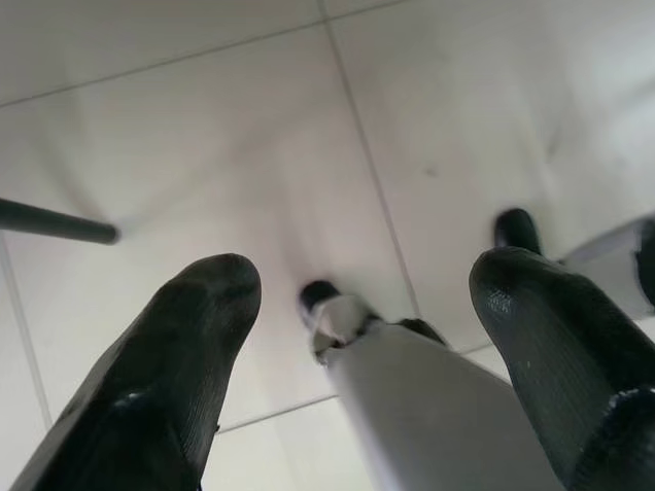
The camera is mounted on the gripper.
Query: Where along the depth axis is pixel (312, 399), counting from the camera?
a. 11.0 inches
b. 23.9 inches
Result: b.
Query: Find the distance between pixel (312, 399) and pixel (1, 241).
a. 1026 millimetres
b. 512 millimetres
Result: b.
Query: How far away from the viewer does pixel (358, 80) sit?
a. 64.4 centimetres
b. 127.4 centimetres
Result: a.
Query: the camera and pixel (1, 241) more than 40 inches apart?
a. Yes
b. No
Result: b.
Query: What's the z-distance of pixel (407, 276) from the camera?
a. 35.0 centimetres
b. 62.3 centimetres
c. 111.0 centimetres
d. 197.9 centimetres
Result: b.
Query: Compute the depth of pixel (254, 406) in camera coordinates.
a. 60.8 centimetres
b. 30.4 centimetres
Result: a.
